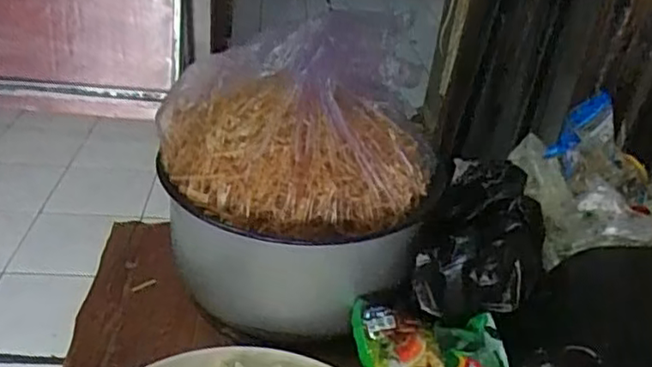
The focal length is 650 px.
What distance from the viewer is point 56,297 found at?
5.278 feet

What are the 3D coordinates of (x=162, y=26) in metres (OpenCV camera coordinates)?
(-0.572, -0.551, 2.253)

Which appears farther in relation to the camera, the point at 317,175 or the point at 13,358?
the point at 13,358

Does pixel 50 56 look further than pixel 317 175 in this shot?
Yes

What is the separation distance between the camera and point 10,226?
72.59 inches

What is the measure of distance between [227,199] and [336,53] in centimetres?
15.0

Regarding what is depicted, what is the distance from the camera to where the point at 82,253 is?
176.0cm

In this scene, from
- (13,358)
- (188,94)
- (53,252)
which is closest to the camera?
(188,94)

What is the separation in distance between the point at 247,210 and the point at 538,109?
169.4 cm

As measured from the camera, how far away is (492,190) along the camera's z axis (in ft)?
1.71

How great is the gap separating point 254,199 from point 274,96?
0.258ft

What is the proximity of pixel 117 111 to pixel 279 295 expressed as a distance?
2.11 metres

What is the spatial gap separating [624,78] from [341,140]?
679mm

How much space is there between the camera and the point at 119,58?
2.33 m

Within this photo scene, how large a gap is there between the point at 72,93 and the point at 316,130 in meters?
2.10

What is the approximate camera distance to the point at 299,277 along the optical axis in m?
0.45

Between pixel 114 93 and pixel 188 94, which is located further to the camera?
pixel 114 93

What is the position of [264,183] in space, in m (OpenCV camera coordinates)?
(-0.043, 0.000, 0.458)

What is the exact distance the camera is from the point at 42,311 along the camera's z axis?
158.3 centimetres

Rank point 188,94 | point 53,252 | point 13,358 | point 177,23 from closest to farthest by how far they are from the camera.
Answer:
point 188,94, point 13,358, point 53,252, point 177,23

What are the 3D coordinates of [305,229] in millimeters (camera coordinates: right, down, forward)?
(-14, 33, 465)

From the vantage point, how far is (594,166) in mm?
634

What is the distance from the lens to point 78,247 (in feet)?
5.82
